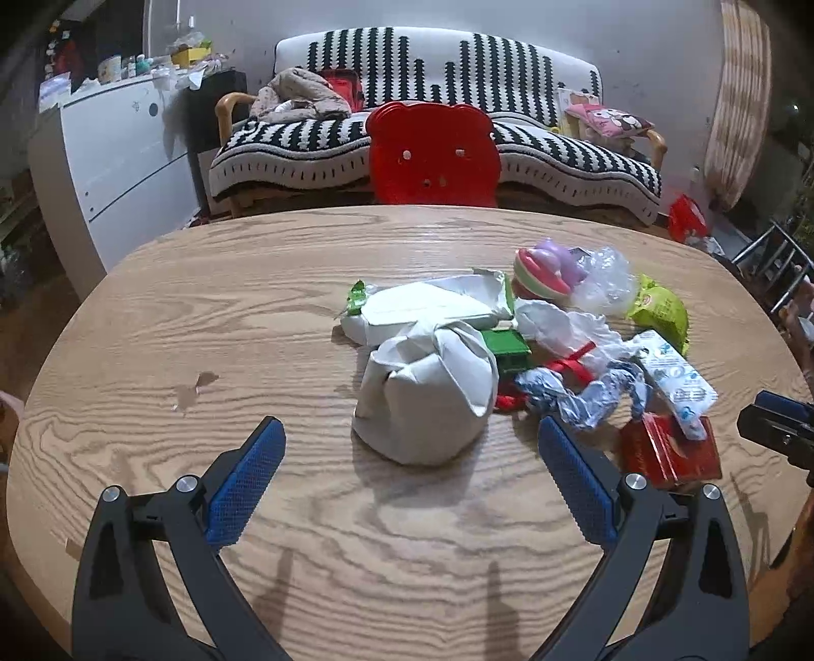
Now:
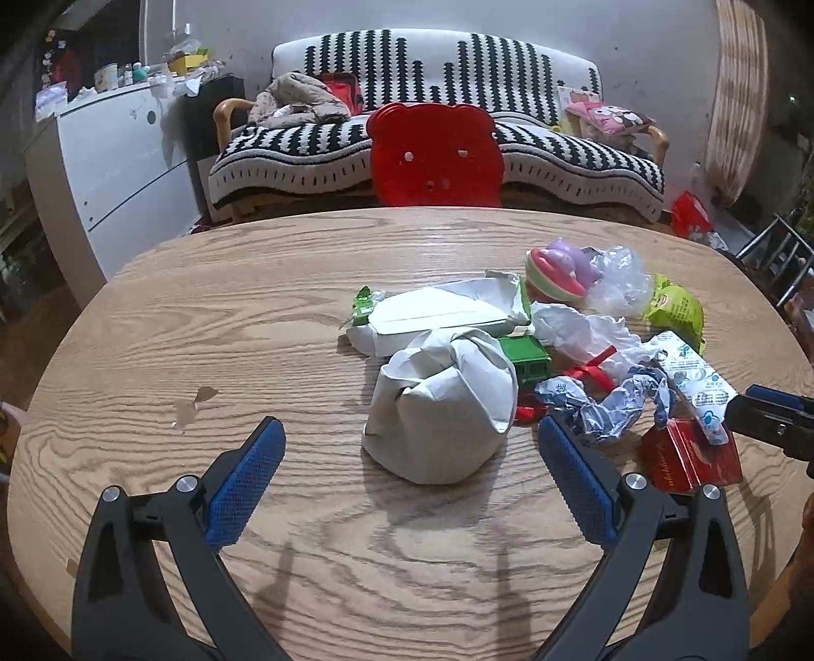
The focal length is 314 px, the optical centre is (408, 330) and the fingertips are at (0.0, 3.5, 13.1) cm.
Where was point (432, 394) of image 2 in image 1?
[416, 378]
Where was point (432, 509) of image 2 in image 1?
[415, 489]
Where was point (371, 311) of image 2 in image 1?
[363, 303]
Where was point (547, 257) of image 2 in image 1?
[533, 256]
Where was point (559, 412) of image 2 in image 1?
[538, 402]
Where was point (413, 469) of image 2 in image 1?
[398, 450]
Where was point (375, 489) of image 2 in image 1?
[363, 468]
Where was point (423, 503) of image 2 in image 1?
[407, 482]
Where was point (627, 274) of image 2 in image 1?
[609, 274]
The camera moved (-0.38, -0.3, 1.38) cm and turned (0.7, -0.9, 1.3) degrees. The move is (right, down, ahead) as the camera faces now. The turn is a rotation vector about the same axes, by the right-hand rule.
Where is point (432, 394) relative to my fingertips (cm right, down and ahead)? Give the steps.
Match in image 1: (416, 378)
Lens distortion: too large to triangulate
Depth by eye ~ 12.3 cm
Right of the camera = (x - centre x) * depth / focal length = (432 - 408) * 12.3 / 314 = 0.9 cm
Down from the camera = (y - centre y) * depth / focal length = (394 - 330) * 12.3 / 314 = 2.5 cm
Offset = (right, down, depth) - fingertips = (0.9, 2.5, 12.3) - (0.0, 3.5, 13.1) = (0.9, -1.0, -0.8) cm
Between the fingers? maybe
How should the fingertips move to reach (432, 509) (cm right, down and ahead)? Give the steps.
Match in image 1: (415, 489)
Lens distortion: too large to triangulate
Depth by eye ~ 13.9 cm
Right of the camera ~ 1.2 cm
Down from the camera ~ 9.0 cm
Offset = (right, down, depth) - fingertips = (1.2, 9.0, 13.9) - (0.0, 3.5, 13.1) = (1.2, 5.5, 0.8) cm
Between the fingers? no
